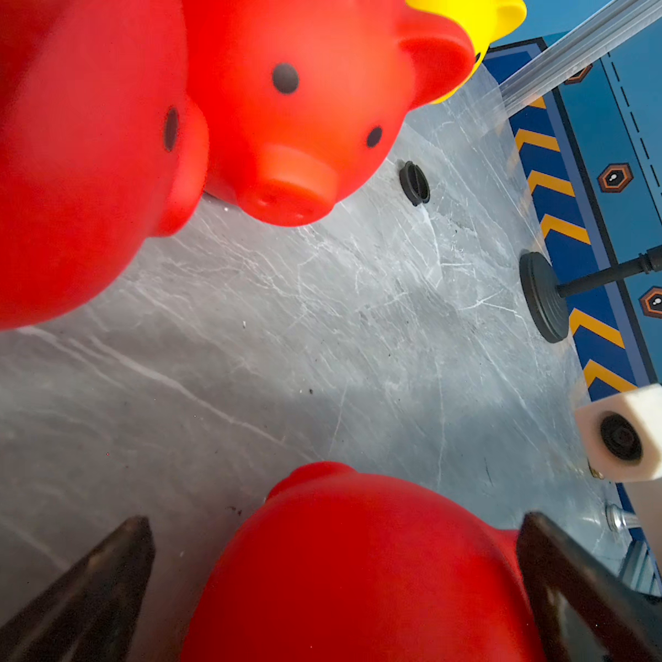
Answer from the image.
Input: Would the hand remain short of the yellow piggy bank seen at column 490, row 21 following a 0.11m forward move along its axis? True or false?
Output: true
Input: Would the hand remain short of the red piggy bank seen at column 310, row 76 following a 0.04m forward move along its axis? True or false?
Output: true
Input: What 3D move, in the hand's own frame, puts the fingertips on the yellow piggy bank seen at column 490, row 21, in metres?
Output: right by 0.108m, up by 0.149m, forward by 0.262m
